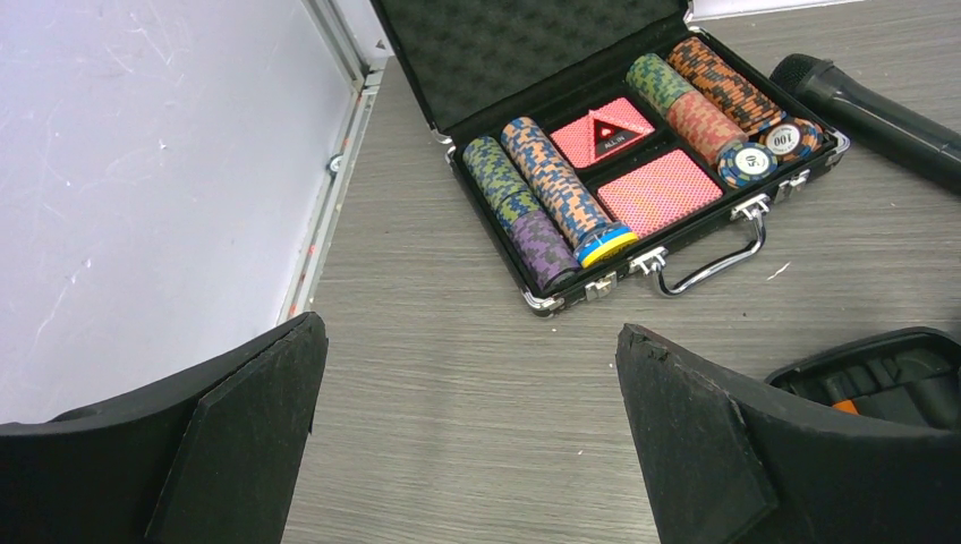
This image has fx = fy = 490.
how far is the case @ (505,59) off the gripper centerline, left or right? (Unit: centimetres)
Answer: Close to 3.0 centimetres to the right.
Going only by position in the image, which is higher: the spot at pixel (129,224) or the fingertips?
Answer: The spot at pixel (129,224) is higher in the image.
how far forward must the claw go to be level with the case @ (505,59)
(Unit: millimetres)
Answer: Approx. 395 millimetres.
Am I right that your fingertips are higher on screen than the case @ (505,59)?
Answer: No.
